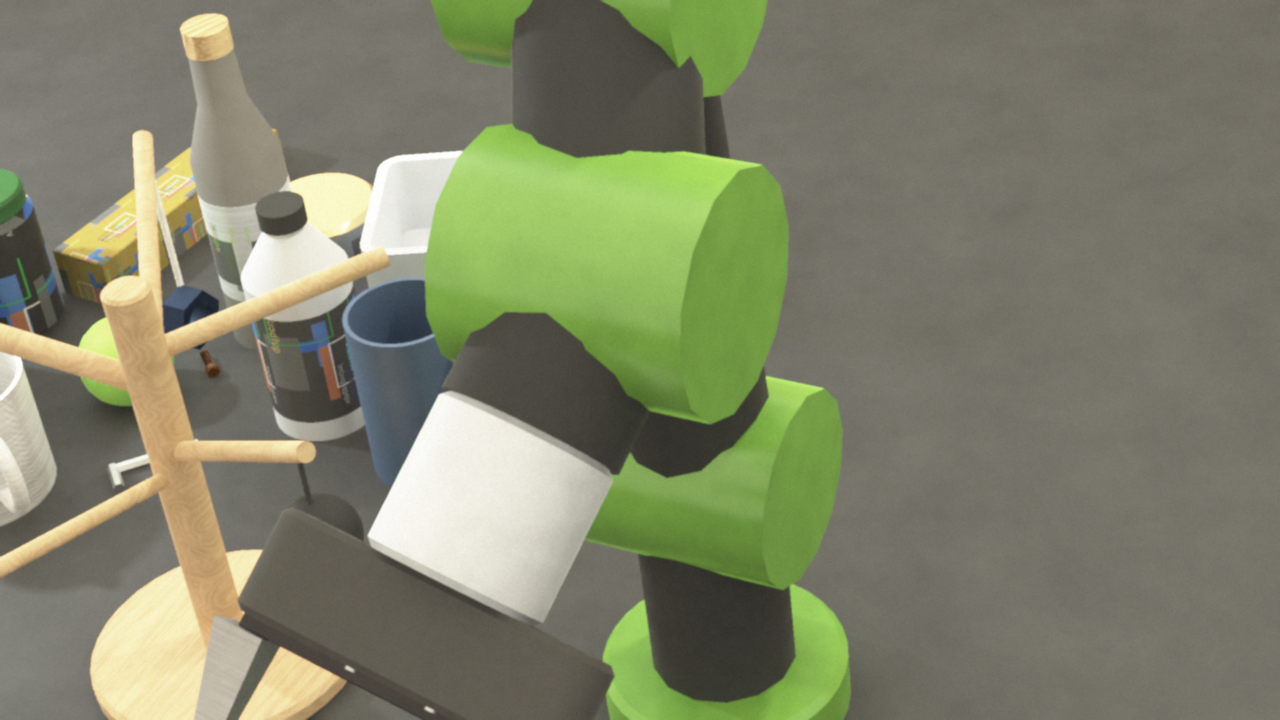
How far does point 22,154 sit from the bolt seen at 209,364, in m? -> 0.4
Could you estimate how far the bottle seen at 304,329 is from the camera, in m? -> 1.4
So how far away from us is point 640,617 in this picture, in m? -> 1.2
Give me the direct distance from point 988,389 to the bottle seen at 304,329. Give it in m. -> 0.4
